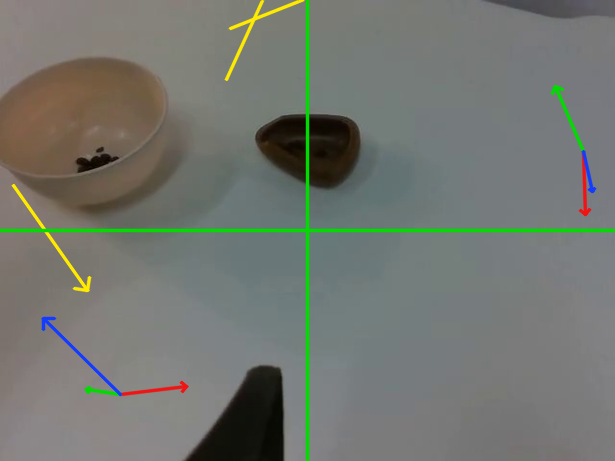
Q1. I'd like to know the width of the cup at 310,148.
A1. 8.6 cm

